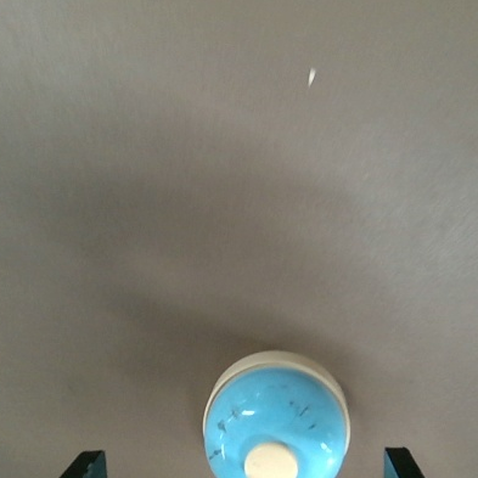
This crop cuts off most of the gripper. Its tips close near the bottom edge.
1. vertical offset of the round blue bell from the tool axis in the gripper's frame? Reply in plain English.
0.6 cm up in the wrist view.
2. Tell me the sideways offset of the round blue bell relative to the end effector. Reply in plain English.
Roughly 1.1 cm right for the round blue bell.
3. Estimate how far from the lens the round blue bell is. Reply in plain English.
Its depth is about 17.3 cm.
